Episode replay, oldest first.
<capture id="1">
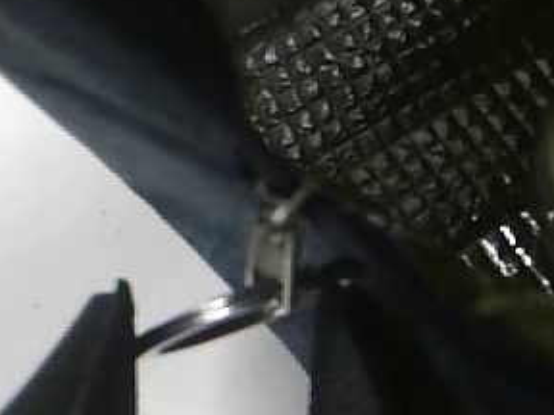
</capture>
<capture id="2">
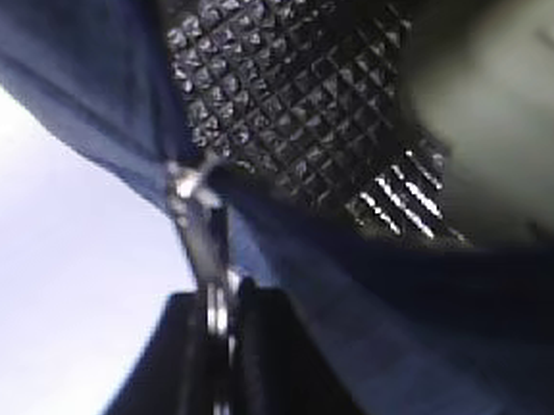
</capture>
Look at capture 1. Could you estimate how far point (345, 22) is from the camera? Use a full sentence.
Point (345, 22) appears at a camera distance of 0.21m.
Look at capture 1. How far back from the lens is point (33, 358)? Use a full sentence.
From the lens, point (33, 358) is about 0.19m away.
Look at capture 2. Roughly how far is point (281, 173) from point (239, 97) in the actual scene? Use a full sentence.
Point (281, 173) and point (239, 97) sit about 0.02m from each other.
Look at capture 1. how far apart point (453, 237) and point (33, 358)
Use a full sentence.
As the crow flies, point (453, 237) to point (33, 358) is 0.09m.
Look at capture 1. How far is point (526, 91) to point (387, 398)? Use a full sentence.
Point (526, 91) and point (387, 398) are 0.13m apart.
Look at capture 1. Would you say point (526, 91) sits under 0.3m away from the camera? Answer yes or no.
Yes
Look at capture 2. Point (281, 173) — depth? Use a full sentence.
Measured from the camera, point (281, 173) is 0.24m away.
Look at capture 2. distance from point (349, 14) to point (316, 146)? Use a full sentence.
Measured point to point, point (349, 14) and point (316, 146) are 0.04m apart.
